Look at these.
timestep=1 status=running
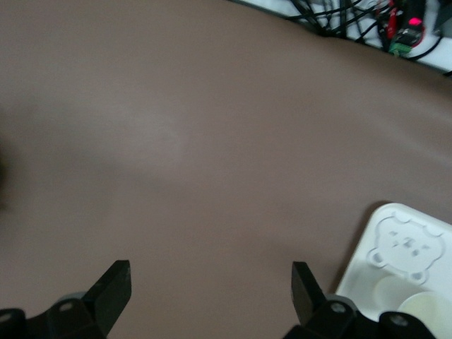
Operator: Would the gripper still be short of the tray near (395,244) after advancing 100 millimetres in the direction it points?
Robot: yes
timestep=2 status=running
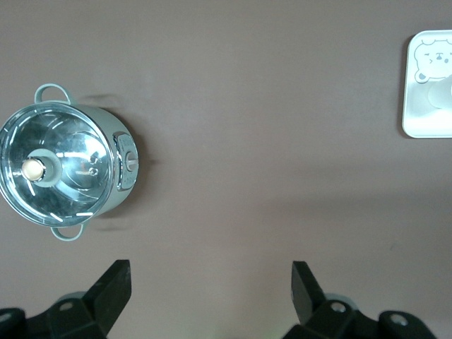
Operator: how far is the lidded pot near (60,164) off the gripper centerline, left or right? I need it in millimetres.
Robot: About 294 millimetres left, I think.
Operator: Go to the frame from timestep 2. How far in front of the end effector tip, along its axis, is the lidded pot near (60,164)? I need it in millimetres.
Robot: That'd be 332 millimetres.
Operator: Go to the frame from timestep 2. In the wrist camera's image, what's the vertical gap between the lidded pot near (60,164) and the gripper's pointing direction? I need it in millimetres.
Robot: Move 47 millimetres up.
